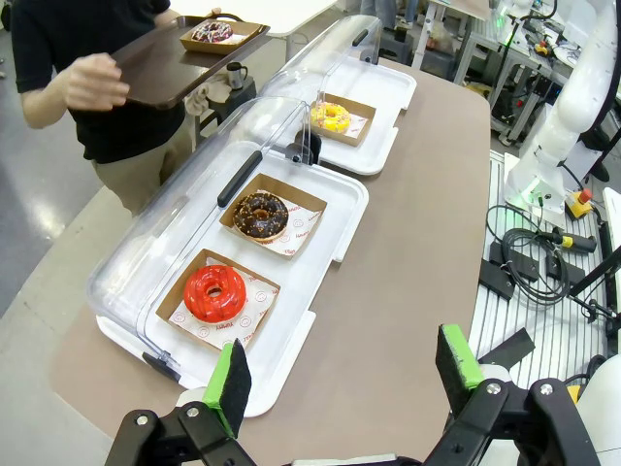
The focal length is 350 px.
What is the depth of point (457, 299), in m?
0.56
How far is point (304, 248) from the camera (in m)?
0.58
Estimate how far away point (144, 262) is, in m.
0.37
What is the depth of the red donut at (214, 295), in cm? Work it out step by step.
Physical size ≈ 8.9 cm
Opposite edges: (184, 294), (245, 294)
Apparent size = 245 − 184 = 61 px
Depth = focal length × physical size / apparent size = 350 × 8.9 / 61 = 51.1 cm
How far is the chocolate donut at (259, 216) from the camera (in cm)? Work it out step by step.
Physical size ≈ 9.3 cm
Opposite edges: (238, 204), (285, 227)
Apparent size = √((285 − 238)² + (227 − 204)²) = 52 px
Depth = focal length × physical size / apparent size = 350 × 9.3 / 52 = 62.6 cm
